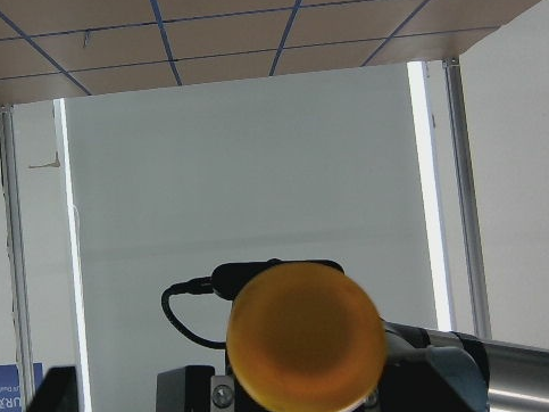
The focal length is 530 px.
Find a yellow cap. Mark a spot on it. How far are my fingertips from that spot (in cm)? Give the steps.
Where the fingertips would meet: pixel (236, 378), depth ≈ 16.0 cm
Yellow cap: pixel (306, 340), depth ≈ 13.0 cm
Ahead = object depth - fingertip depth = 13.0 - 16.0 = -3.0 cm
Right of the fingertips ≈ 1.5 cm
Down from the fingertips ≈ -2.1 cm
Straight-line distance = sqrt(ahead^2 + right^2 + down^2) = sqrt((-3.0)^2 + 1.5^2 + (-2.1)^2) = 4.0 cm
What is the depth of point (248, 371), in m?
0.130
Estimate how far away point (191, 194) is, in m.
2.586
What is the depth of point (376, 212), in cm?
253.2
